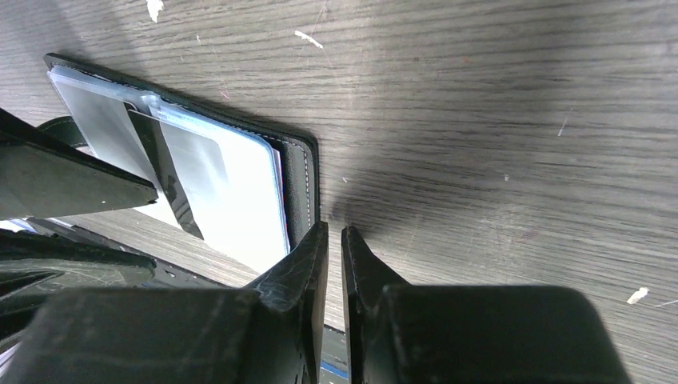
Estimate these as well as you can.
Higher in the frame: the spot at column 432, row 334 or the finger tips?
the finger tips
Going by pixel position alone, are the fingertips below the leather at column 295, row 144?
yes
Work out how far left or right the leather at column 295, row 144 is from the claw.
left: 1.4 cm
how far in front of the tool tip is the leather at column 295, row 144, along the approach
1.2 cm
